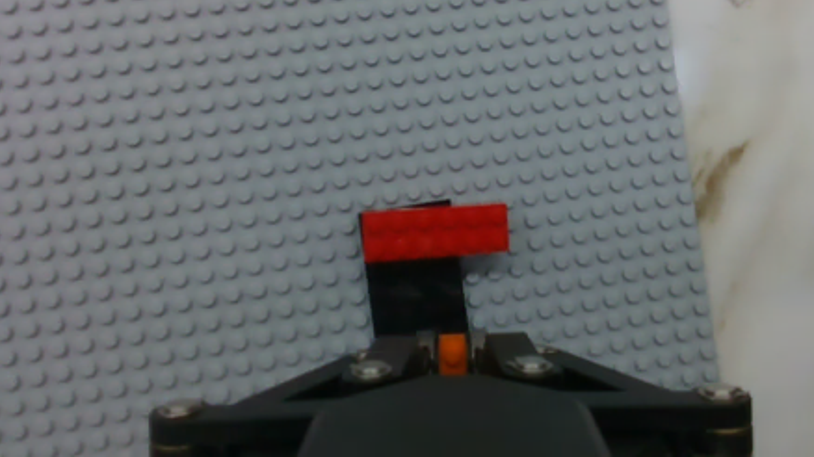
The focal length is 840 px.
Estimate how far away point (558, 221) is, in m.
0.29
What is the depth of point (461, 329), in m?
0.29
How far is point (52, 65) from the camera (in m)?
0.27
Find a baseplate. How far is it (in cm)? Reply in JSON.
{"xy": [203, 60], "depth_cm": 27.8}
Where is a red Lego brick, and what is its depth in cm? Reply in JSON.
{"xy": [430, 233], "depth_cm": 27.5}
